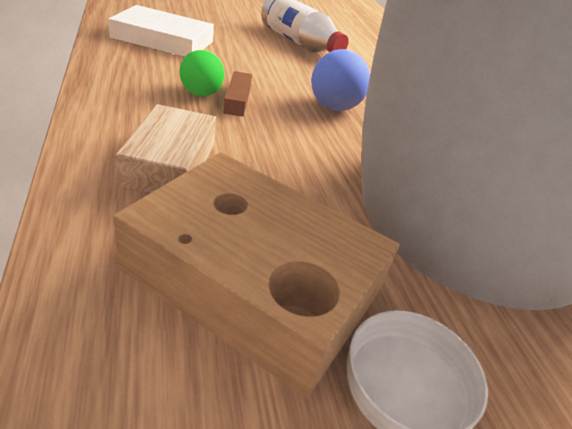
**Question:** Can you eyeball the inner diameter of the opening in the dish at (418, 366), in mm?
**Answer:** 74

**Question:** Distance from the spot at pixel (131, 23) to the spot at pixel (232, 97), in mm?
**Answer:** 206

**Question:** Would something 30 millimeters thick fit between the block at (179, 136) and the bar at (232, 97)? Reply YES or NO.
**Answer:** YES.

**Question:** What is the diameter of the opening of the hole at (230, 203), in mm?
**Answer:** 23

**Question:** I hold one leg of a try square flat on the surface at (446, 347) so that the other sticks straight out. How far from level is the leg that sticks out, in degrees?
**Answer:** 13

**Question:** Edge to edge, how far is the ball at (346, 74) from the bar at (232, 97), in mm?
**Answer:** 68

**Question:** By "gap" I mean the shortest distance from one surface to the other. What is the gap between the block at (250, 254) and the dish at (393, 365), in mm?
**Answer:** 5

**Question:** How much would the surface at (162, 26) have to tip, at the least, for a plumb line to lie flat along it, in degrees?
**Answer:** 90

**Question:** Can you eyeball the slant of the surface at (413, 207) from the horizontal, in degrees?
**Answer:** 78

